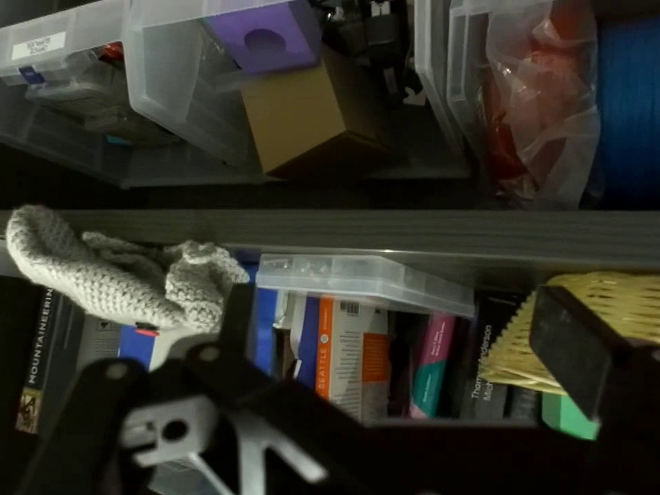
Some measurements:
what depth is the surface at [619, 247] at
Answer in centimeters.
About 23.8cm

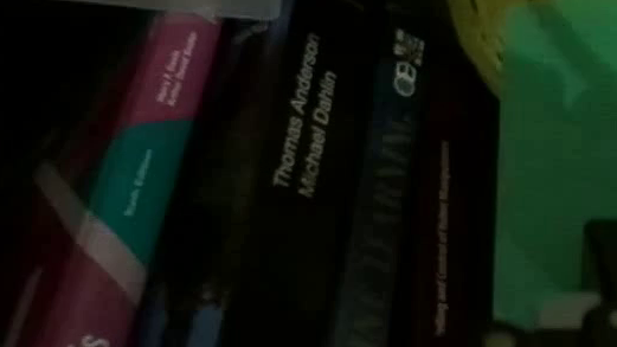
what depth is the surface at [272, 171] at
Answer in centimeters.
About 27.7cm

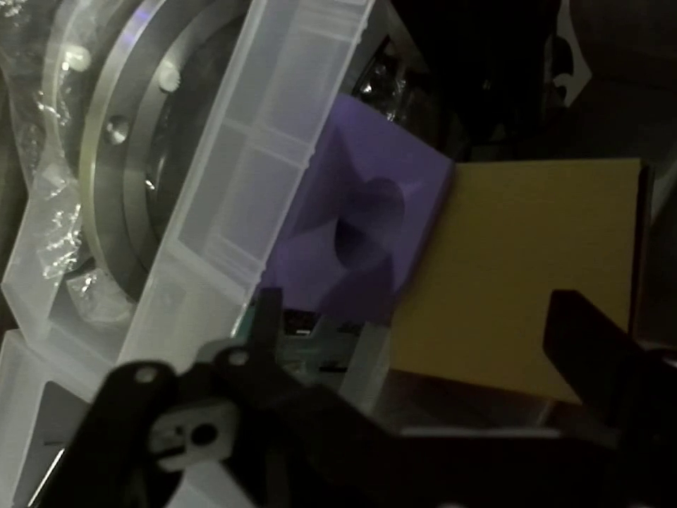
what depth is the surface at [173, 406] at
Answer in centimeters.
About 10.6cm

